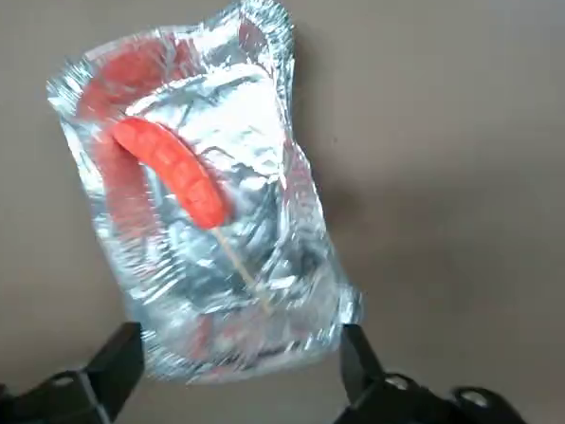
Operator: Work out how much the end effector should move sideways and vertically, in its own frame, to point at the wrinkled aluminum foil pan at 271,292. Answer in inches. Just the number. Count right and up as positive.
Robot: (+0.5, -0.9)
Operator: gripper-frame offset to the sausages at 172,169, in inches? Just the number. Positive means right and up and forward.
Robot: (-2.3, +2.6, +4.3)
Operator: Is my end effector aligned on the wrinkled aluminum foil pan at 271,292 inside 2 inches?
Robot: yep
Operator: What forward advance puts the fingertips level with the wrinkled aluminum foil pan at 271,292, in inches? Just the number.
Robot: 4.5
